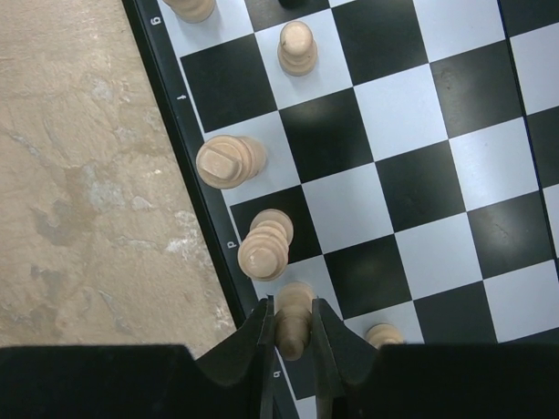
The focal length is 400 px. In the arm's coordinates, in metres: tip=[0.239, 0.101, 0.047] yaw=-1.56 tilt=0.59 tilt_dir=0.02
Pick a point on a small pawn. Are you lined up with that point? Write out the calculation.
Small pawn: pixel (263, 252)
Spot straight below the gripper: (294, 283)
Gap right in the picture ≈ -0.010 m
Gap up in the picture ≈ 0.025 m
Picture right, in the arm's axes = (cos(yaw), sin(yaw)) = (cos(-1.56), sin(-1.56)) = (0.011, -1.000)
Picture up, in the arm's axes = (-sin(yaw), cos(yaw)) = (1.000, 0.011)
Move = gap right × picture right + gap up × picture up = -0.010 × (0.011, -1.000) + 0.025 × (1.000, 0.011) = (0.025, 0.010) m
New position = tip + move = (0.239, 0.101) + (0.025, 0.010) = (0.264, 0.111) m
Distance to move = √(0.025² + 0.010²) = 0.027 m
Lined up (within 0.02 m)? 0.027 ≥ 0.02, so no
